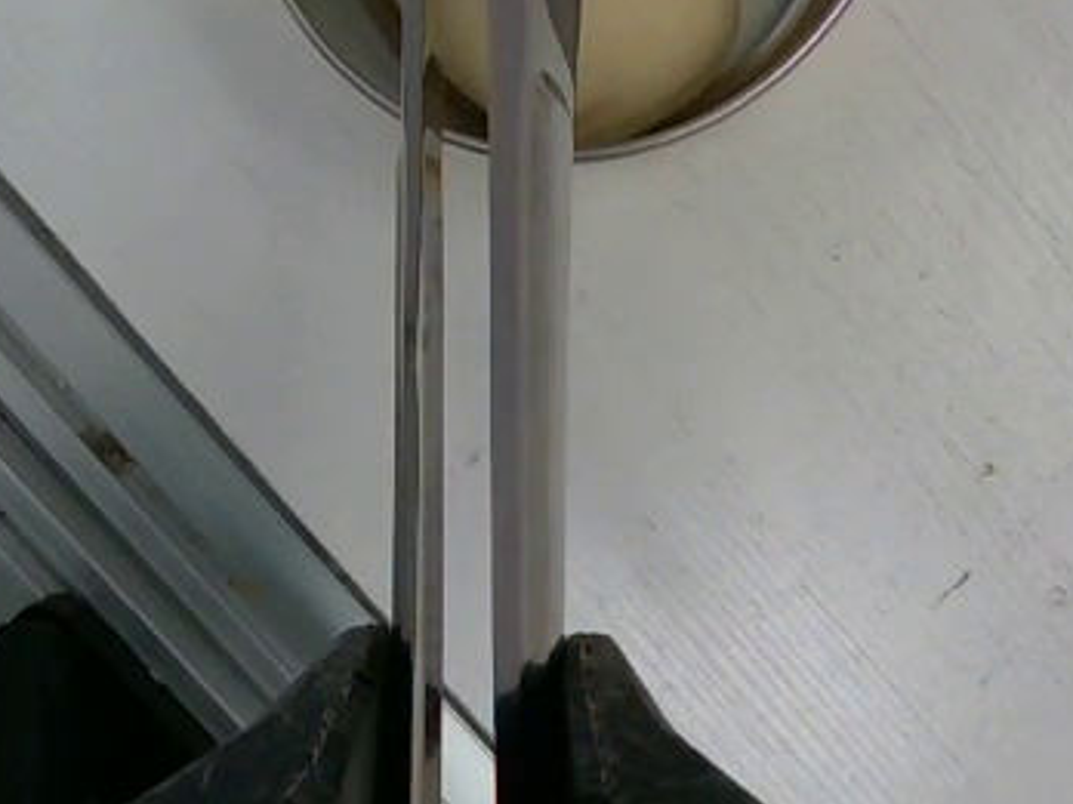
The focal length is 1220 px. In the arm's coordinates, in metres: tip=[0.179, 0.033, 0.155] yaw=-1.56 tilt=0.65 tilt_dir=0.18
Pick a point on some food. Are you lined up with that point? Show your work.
Food: pixel (661, 4)
Spot straight below the gripper: (586, 447)
Gap right in the image ≈ 0.017 m
Gap up in the image ≈ 0.089 m
Image right, in the arm's axes = (cos(yaw), sin(yaw)) = (cos(-1.56), sin(-1.56)) = (0.011, -1.000)
Image up, in the arm's axes = (-sin(yaw), cos(yaw)) = (1.000, 0.011)
Move = gap right × image right + gap up × image up = 0.017 × (0.011, -1.000) + 0.089 × (1.000, 0.011) = (0.089, -0.016) m
Goal = tip + move = (0.179, 0.033) + (0.089, -0.016) = (0.268, 0.017) m
Distance to move = √(0.089² + (-0.016)²) = 0.090 m
Lined up (within 0.02 m)? 0.090 ≥ 0.02, so no
